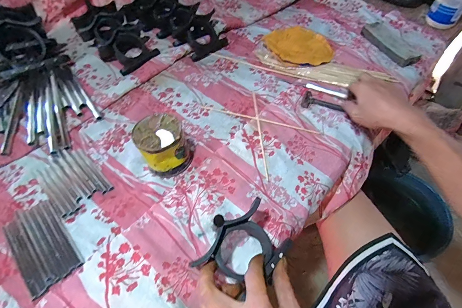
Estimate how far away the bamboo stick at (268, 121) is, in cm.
51.1
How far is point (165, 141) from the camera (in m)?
0.396
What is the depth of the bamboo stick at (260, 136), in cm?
49.0
